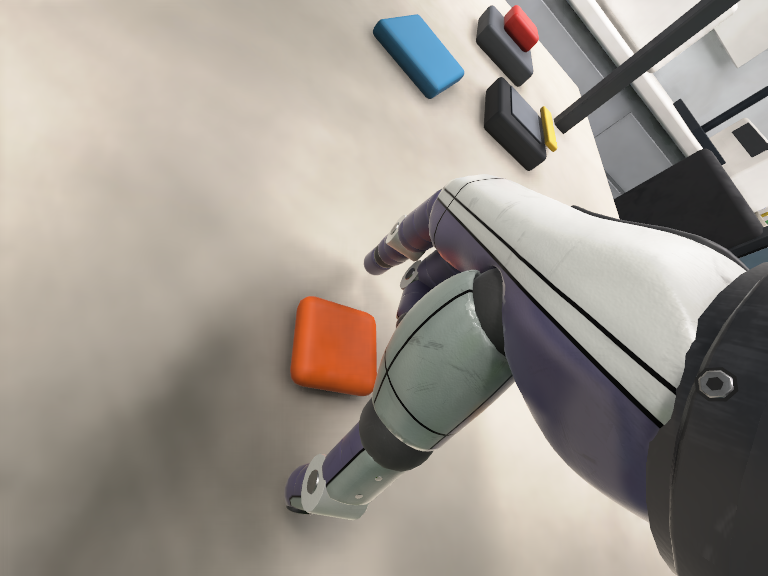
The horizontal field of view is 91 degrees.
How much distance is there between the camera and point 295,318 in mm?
187

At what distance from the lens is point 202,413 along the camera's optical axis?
145mm

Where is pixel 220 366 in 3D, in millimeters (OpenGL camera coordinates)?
(-68, -32, -156)

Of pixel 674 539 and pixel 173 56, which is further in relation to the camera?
pixel 173 56

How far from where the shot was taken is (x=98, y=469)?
0.120m

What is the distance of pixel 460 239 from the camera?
0.103 metres

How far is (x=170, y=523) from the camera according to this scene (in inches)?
4.92

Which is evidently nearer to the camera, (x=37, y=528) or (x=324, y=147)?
(x=37, y=528)

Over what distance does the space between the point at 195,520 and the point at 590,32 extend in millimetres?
1919

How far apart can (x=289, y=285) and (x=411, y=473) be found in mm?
113

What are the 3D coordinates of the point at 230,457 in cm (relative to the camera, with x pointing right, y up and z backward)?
(-5.9, -6.5, -14.4)

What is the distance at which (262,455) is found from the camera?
0.151 metres

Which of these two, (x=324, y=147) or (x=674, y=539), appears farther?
(x=324, y=147)

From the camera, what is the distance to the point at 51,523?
10.9 centimetres

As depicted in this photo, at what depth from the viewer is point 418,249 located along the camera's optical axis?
162mm

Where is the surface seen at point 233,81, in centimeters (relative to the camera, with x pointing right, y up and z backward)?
(-9.3, 12.7, -23.2)

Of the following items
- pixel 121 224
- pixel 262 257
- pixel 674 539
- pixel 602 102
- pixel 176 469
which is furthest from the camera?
pixel 602 102

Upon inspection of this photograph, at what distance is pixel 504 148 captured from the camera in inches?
18.63

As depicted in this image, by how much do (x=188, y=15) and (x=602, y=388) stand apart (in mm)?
298

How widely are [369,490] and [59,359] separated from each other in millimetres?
111

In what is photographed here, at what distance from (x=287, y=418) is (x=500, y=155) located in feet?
1.345

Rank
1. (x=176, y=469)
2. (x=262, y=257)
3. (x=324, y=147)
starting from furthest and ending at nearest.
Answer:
(x=324, y=147), (x=262, y=257), (x=176, y=469)

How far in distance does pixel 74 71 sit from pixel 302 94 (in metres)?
0.134
